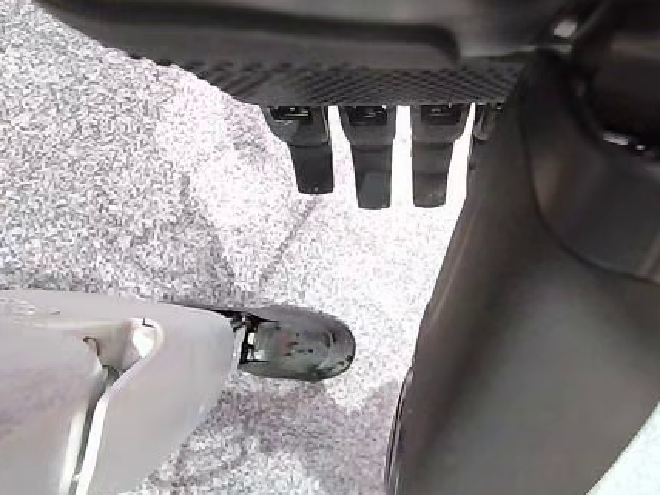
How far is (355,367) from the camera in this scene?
48.7cm

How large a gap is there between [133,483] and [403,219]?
0.382 metres

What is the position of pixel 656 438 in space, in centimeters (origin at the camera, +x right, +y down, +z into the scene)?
(39.8, 23.6, 52.2)

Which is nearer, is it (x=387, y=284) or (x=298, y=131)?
(x=298, y=131)

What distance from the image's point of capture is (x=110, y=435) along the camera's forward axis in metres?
0.167

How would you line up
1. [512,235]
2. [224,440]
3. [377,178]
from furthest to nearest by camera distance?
[224,440] → [377,178] → [512,235]

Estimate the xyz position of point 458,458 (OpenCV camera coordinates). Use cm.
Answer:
(2.0, 3.3, 7.1)

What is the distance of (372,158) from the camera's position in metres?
0.162

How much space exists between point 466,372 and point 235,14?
0.171 feet

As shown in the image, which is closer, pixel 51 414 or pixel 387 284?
pixel 51 414

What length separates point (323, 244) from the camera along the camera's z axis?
19.73 inches

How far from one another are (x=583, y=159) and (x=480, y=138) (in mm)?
82

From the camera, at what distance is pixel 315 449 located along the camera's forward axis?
0.469 meters

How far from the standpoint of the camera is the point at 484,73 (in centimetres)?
7.5

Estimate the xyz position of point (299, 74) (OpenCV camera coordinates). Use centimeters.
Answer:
(-0.5, -3.0, 8.2)

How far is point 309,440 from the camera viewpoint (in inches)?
18.51

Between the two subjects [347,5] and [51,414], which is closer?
[347,5]

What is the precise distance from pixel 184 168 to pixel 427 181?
1.213ft

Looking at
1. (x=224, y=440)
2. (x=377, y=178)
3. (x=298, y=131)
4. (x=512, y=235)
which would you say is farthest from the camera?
(x=224, y=440)

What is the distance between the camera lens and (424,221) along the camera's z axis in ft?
1.712

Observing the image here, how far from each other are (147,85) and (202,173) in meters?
0.105

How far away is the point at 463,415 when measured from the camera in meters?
0.065

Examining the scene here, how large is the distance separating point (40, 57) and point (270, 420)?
0.413 metres
